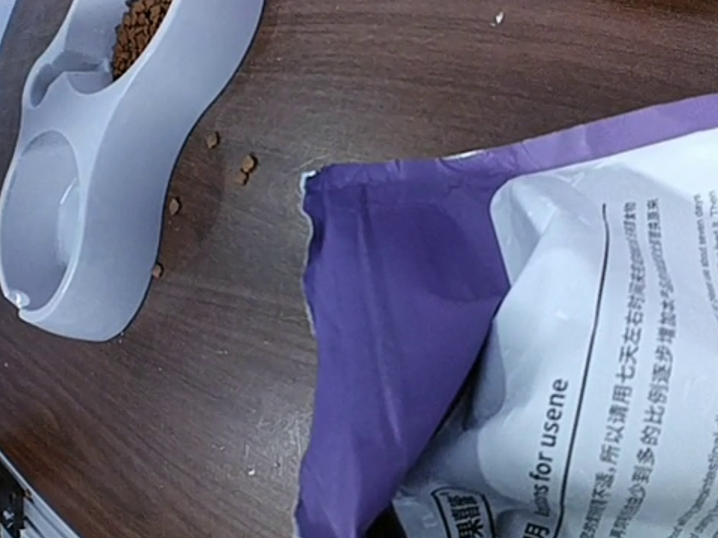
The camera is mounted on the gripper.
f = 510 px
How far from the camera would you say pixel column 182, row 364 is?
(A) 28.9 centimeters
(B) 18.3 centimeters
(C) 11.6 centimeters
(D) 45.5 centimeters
A

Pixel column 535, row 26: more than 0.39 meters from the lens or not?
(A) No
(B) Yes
A

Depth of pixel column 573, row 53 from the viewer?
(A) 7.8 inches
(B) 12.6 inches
A

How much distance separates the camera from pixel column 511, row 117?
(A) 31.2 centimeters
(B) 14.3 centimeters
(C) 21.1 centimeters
C

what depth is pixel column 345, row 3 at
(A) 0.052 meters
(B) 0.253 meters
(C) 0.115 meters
B

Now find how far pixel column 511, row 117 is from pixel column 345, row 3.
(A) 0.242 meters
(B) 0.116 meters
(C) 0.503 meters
B

